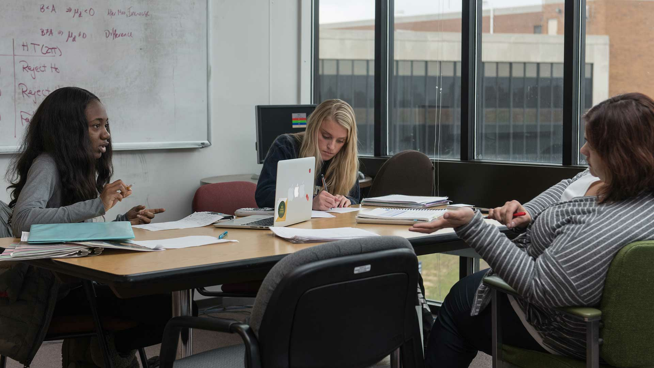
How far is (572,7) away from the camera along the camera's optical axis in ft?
10.5

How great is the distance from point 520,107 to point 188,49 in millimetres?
2115

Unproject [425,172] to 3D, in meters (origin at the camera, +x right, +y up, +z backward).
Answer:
(0.55, 0.06, -3.26)

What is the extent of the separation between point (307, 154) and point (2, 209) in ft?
4.22

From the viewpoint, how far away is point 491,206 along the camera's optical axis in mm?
3416

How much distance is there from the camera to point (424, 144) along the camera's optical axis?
397 cm

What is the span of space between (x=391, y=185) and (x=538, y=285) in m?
1.85

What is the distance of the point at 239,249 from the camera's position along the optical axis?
1.68 m

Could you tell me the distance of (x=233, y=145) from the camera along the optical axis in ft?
13.5

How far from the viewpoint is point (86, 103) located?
229 centimetres

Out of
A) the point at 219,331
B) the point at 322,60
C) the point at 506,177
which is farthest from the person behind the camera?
the point at 322,60

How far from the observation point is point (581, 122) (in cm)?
321

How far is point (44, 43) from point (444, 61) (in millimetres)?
2361

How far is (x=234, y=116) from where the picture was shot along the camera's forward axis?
162 inches

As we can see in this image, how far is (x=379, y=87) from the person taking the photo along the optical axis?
4164mm

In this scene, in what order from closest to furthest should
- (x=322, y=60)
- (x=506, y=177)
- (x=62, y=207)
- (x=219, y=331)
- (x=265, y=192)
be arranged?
(x=219, y=331), (x=62, y=207), (x=265, y=192), (x=506, y=177), (x=322, y=60)

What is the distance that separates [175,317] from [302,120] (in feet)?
9.30

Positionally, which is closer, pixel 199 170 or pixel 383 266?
pixel 383 266

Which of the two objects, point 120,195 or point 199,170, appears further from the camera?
point 199,170

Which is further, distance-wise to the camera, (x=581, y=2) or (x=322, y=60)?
(x=322, y=60)

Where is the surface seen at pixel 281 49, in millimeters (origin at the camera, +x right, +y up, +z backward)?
(-334, 991, -4352)

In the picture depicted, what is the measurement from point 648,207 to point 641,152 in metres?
0.14

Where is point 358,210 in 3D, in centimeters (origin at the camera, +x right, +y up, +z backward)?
(14, -11, -255)
